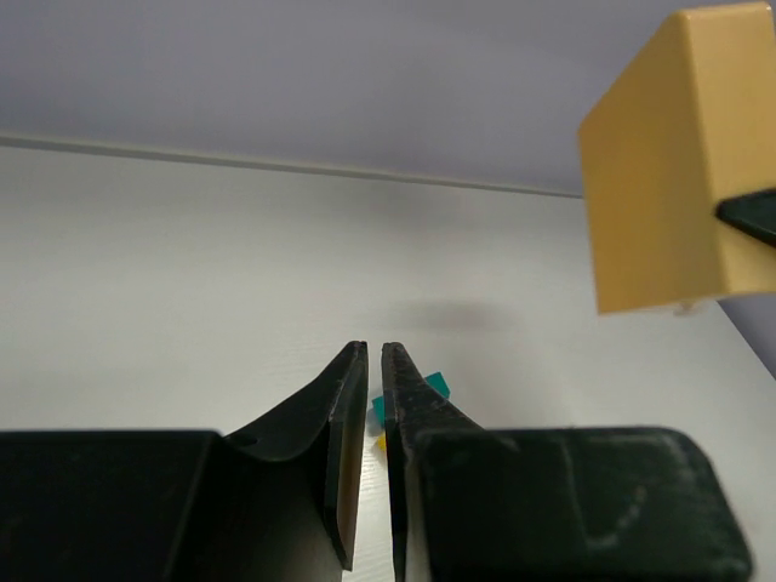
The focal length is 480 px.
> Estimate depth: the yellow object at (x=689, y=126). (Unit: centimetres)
31.7 centimetres
